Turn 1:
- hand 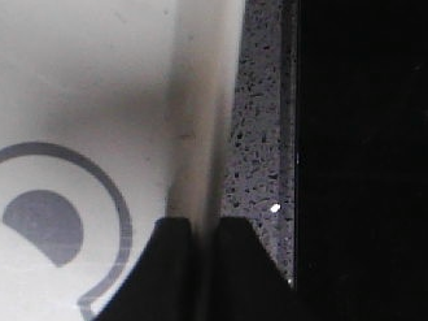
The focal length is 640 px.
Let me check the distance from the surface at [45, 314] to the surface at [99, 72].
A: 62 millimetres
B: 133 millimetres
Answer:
A
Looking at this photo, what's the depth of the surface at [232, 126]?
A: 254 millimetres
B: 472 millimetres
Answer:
A
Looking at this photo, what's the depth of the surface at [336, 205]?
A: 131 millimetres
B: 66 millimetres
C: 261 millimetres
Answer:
C
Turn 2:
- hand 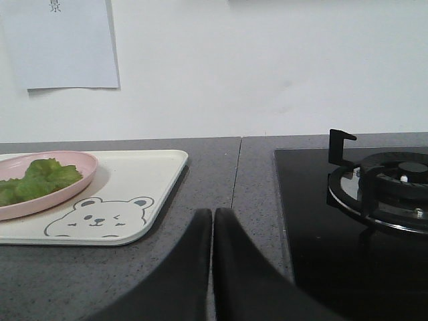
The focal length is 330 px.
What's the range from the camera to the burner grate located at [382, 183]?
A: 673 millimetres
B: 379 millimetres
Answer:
B
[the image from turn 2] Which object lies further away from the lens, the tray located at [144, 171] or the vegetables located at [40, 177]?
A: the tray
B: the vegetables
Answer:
A
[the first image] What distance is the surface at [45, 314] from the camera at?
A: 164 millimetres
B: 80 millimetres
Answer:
A
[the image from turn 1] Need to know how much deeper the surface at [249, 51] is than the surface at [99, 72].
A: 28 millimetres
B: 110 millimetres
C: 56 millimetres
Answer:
B
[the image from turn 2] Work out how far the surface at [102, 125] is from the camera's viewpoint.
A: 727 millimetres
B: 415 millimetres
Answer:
A
